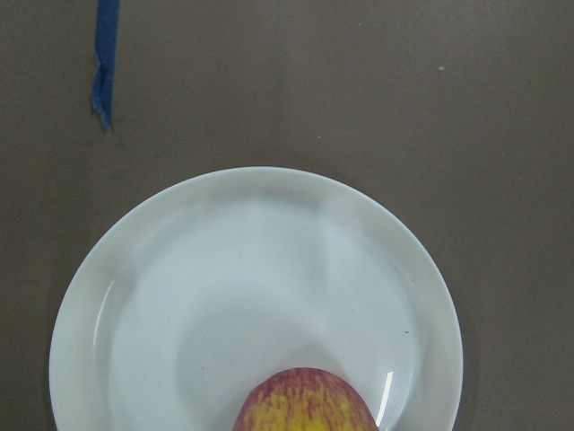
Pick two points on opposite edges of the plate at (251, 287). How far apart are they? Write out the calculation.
Real size ~ 17.3 cm
Edge pixels: (64, 299), (450, 299)
Size in the image = 450 - 64 = 386 px
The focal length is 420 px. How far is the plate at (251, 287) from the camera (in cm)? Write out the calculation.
Depth = focal length * real size / size in the image = 420 * 17.3 / 386 = 18.8 cm
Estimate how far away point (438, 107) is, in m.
0.205
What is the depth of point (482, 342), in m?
0.211
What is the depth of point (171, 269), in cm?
19.4
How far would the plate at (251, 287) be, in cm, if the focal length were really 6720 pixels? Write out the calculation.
Depth = focal length * real size / size in the image = 6720 * 17.3 / 386 = 301.2 cm
